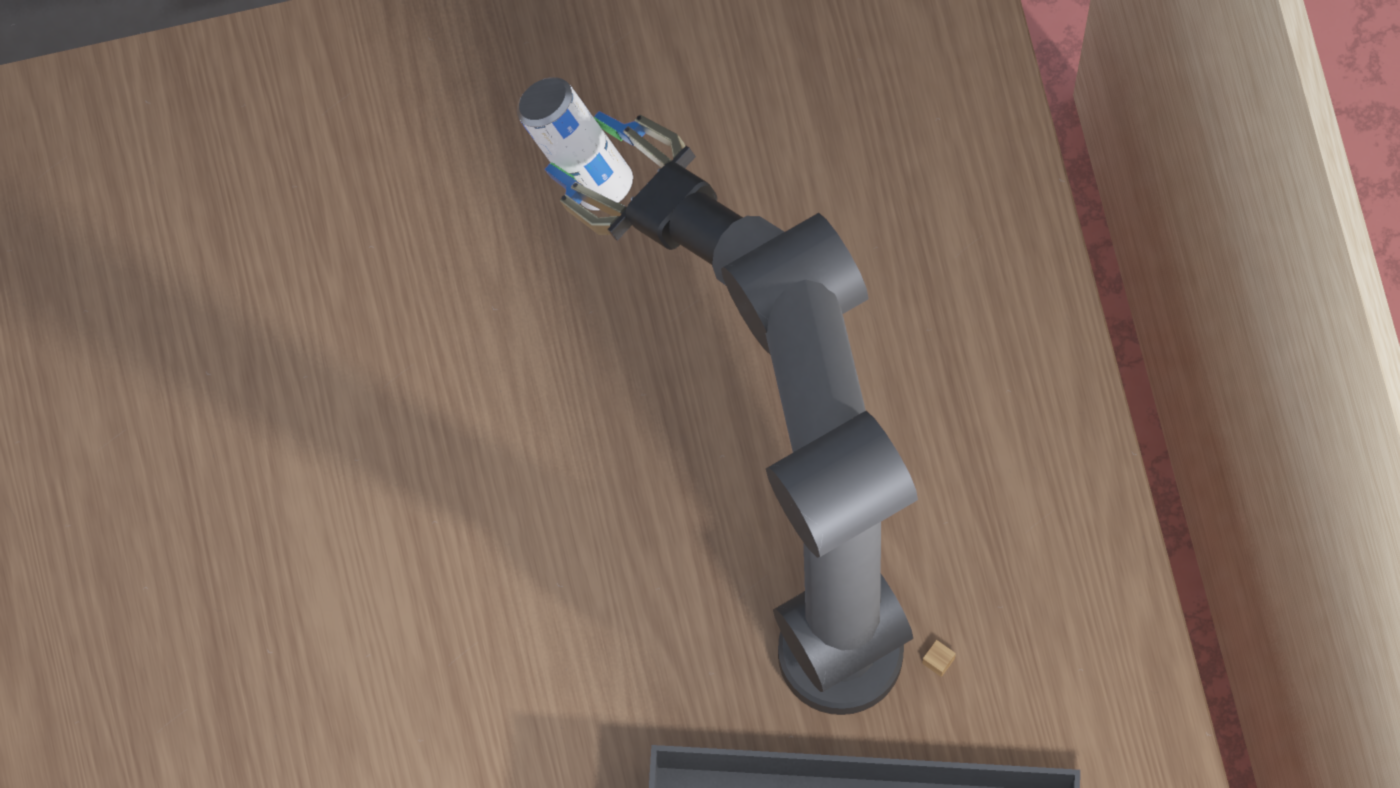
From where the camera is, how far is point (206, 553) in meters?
5.422

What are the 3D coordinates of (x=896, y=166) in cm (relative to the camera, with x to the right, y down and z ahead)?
(18.1, -21.0, 552.0)

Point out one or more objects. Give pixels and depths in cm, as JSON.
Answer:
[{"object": "can", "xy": [573, 138], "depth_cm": 519.4}]

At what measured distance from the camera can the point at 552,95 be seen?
5185mm

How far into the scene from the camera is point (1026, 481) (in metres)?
5.439

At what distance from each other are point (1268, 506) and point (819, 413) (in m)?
0.976

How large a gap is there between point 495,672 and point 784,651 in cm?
26.3

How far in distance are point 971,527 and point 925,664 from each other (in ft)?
0.446

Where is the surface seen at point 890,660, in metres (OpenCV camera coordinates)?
(0.170, 0.239, 5.358)

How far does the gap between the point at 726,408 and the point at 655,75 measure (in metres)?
0.327

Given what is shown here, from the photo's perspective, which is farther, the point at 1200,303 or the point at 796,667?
the point at 1200,303

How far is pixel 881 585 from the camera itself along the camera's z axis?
17.215 feet

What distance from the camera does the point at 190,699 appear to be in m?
5.386

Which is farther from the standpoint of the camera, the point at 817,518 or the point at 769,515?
the point at 769,515

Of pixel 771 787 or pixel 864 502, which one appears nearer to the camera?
pixel 864 502

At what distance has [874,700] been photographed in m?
5.358

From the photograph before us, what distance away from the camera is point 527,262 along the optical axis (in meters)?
5.496

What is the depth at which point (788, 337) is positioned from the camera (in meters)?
4.956
